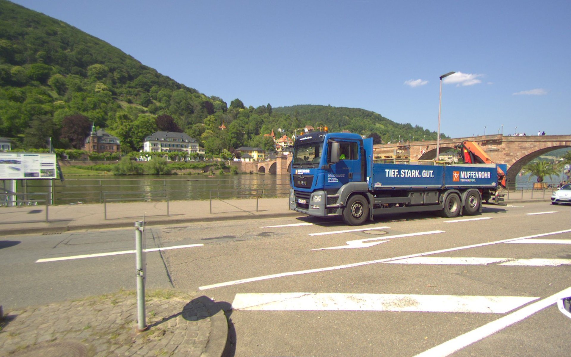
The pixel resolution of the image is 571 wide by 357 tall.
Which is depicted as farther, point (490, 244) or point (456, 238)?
point (456, 238)

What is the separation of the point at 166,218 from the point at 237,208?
3.01 meters

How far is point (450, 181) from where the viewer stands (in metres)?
12.2

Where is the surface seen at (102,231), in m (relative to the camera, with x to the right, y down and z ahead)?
(-5.34, 1.39, 8.43)

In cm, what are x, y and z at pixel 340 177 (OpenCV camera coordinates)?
(177, -10, 974)

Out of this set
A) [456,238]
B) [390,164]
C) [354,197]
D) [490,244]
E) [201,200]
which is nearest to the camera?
[490,244]

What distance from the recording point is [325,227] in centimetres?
884

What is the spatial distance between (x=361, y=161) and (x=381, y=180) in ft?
3.15

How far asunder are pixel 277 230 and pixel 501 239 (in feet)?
18.6

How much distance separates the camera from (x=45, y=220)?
900 cm

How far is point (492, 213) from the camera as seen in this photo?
39.9 feet

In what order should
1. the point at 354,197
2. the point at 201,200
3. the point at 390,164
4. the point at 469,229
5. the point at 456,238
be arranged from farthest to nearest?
the point at 201,200 → the point at 390,164 → the point at 354,197 → the point at 469,229 → the point at 456,238

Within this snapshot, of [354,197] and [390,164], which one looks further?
[390,164]

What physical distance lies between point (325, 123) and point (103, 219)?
25.5 ft

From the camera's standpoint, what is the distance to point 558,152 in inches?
1832

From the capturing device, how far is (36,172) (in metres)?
11.9

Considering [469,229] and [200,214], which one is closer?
[469,229]

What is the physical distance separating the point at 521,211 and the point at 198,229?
44.5ft

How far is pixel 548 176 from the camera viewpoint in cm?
4313

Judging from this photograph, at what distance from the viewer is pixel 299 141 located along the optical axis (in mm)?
10952

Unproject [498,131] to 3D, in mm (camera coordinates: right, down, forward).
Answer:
(54849, -12366, 76179)

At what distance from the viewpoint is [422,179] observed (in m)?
11.4

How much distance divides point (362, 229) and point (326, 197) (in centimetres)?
186
